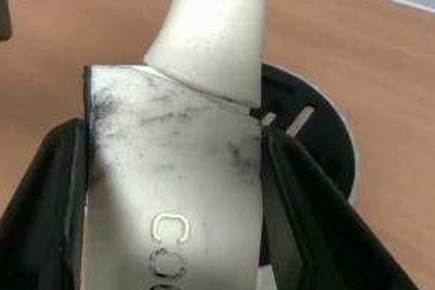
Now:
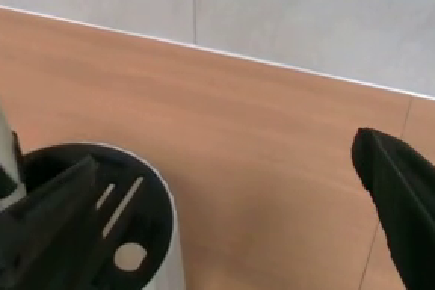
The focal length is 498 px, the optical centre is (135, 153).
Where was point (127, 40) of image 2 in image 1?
out of view
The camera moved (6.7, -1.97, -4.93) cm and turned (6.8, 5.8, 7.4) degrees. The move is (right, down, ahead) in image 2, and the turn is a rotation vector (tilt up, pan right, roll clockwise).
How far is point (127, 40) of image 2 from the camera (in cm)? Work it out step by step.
Same point in image 1: out of view, so can't triangulate
Depth by eye: about 81.8 cm
